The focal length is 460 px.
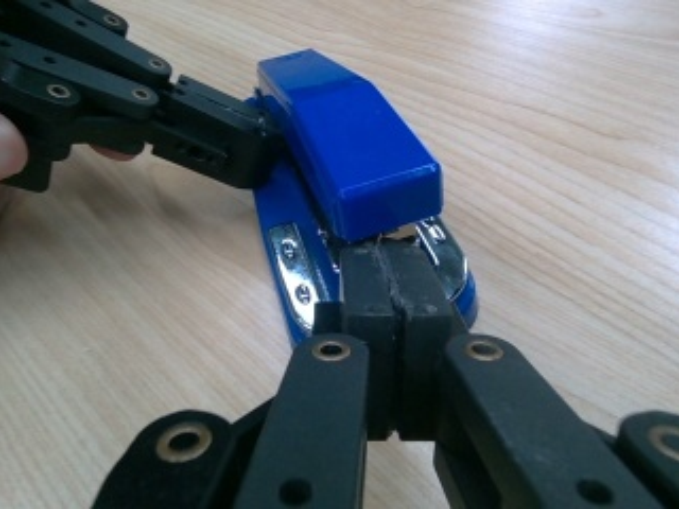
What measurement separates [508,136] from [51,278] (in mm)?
184

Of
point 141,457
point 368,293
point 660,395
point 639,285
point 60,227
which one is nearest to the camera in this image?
point 141,457

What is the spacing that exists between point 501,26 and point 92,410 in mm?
255

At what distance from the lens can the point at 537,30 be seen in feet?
0.782

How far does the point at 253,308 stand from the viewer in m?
0.150

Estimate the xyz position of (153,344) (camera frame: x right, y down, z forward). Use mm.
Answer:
(-58, 28, 145)

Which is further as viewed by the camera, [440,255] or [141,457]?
[440,255]

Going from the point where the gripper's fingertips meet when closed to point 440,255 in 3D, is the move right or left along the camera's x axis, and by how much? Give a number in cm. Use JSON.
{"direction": "right", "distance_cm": 1.8}

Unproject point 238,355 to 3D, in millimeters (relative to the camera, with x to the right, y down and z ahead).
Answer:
(-30, 31, 140)

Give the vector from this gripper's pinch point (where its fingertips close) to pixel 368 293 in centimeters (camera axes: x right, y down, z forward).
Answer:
(-0.4, 0.1, -2.9)

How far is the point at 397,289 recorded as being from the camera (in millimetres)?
83

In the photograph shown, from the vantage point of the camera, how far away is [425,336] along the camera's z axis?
7.6cm

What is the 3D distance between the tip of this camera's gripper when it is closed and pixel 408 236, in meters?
0.014

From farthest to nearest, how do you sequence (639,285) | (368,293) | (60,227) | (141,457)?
(60,227), (639,285), (368,293), (141,457)

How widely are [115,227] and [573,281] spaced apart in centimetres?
16.5

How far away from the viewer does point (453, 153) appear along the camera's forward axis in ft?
0.612

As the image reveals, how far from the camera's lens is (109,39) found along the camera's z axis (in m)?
0.145

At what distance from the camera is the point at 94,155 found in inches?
8.13

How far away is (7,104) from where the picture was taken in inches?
4.59

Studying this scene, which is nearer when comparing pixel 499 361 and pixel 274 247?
pixel 499 361

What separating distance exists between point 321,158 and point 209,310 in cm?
7.4

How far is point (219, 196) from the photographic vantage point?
0.183 metres

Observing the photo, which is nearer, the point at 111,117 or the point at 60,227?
the point at 111,117

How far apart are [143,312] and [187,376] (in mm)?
30

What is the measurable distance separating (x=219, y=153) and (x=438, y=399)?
10.9 cm

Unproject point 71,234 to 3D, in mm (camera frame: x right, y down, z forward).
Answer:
(-104, -8, 179)

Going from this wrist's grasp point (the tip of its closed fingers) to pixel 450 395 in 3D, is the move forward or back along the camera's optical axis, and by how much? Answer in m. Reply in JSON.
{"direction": "back", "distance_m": 0.043}
